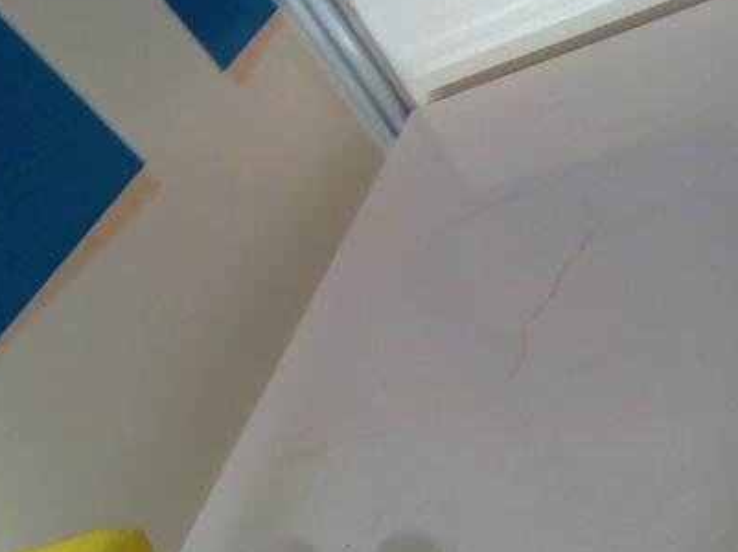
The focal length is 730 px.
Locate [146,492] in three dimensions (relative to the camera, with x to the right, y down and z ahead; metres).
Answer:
(-0.133, 0.131, 0.448)

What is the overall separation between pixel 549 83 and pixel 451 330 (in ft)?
0.783

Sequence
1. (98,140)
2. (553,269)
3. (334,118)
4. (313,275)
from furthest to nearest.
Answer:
(334,118) → (313,275) → (98,140) → (553,269)

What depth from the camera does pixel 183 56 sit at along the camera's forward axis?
0.530 meters

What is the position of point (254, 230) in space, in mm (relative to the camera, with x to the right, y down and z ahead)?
(-84, -33, 554)

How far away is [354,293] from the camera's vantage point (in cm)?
48.2

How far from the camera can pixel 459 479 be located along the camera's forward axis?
1.031 feet

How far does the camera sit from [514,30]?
0.587 m

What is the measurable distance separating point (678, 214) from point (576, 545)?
0.583 feet

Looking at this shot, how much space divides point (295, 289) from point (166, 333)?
4.82 inches

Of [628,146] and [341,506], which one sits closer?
[341,506]

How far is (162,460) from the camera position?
0.461 metres

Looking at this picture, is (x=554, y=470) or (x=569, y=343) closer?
(x=554, y=470)

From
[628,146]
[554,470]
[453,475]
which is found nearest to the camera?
[554,470]

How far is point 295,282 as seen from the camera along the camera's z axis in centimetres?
57.7

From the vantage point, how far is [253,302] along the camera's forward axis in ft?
1.774

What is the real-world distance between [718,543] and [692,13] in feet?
1.267

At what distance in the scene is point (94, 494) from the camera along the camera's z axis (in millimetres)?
424

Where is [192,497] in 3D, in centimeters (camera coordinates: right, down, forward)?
(-11.2, 14.1, 47.0)

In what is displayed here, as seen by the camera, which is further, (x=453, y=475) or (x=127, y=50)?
(x=127, y=50)

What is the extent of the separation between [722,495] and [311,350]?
0.916 feet

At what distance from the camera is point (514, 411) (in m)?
0.323

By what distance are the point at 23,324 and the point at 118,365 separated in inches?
2.38
